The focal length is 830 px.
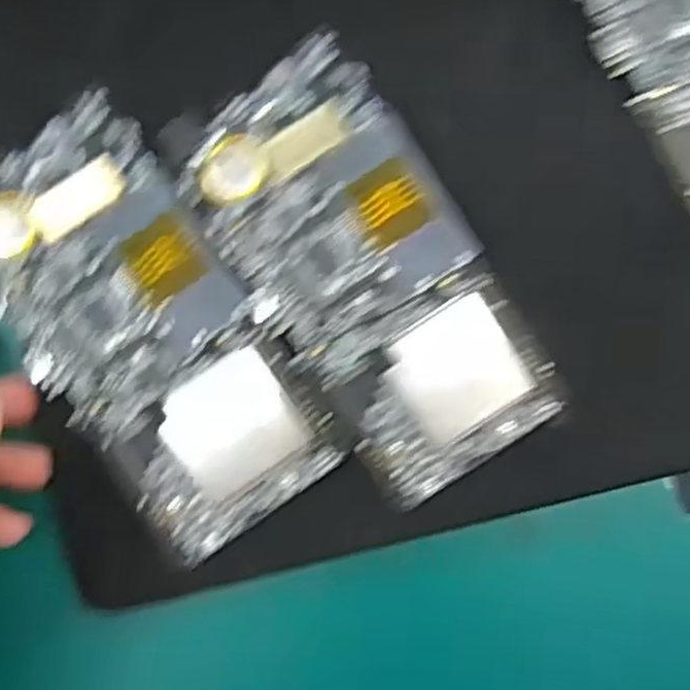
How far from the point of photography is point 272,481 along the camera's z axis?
287 mm

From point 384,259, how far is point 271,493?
91 mm

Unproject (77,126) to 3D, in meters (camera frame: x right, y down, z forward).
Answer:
(-0.092, -0.076, 0.288)

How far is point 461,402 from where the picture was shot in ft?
0.935

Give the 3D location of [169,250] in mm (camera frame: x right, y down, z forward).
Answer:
(-61, -32, 286)

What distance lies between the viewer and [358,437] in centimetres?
28.7

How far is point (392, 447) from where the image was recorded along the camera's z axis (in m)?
0.287

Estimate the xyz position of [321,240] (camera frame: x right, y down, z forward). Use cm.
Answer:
(-0.8, -3.6, 28.8)

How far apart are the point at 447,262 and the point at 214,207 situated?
0.083m

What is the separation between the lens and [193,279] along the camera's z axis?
0.286m

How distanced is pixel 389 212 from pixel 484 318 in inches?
1.94

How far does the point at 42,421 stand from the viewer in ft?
0.971

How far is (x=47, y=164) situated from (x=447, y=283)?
0.145 m

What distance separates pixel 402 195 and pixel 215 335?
0.081 meters

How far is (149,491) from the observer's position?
0.937 ft

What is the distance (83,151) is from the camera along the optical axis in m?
0.290

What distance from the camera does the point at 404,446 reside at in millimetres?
286
